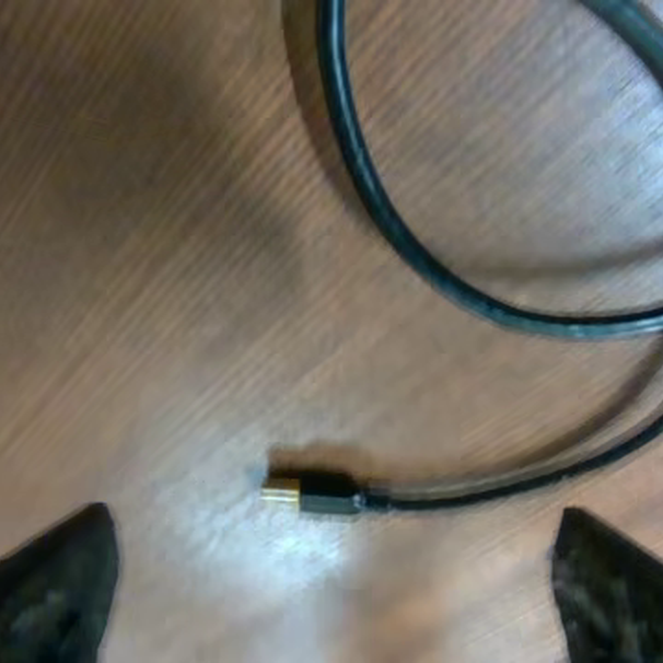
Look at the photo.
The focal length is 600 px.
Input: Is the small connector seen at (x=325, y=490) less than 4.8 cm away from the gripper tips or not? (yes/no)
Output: No
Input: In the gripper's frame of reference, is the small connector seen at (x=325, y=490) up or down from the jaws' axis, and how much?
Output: Down by 5.4 cm
